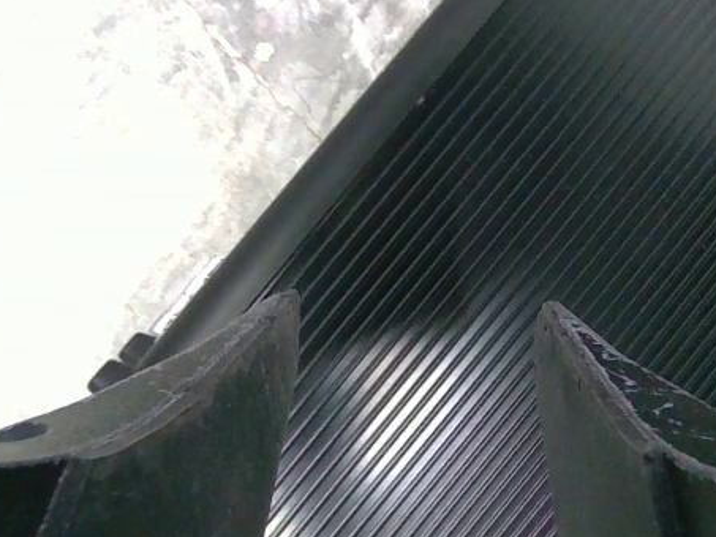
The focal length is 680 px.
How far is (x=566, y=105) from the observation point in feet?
0.670

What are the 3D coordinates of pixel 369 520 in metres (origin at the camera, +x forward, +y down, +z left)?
(0.223, 0.080, -0.004)

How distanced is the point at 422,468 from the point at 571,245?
86 millimetres

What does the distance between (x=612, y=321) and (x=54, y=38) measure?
220 mm

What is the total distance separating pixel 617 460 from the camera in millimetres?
78

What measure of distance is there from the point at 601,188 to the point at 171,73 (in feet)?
0.529

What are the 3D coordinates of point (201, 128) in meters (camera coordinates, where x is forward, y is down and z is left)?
(0.263, -0.053, 0.058)

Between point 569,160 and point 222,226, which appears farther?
point 222,226

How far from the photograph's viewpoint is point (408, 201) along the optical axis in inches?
8.13

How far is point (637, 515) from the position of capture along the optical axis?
7.0cm

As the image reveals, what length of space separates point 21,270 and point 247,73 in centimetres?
11.1

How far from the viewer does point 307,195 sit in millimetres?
206

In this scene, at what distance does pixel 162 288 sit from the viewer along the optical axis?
272 millimetres

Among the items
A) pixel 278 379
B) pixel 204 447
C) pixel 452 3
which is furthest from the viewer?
pixel 452 3

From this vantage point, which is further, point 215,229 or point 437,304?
point 215,229

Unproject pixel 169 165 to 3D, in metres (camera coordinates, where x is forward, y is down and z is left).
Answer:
(0.264, -0.039, 0.069)

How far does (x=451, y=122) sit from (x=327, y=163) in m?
0.039

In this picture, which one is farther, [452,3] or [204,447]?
[452,3]

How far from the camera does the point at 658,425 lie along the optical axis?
0.077m

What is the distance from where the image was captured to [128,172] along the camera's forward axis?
264 millimetres

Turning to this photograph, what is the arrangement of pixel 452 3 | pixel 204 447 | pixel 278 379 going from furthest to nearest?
1. pixel 452 3
2. pixel 278 379
3. pixel 204 447

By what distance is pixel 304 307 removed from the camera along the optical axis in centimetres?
21.0
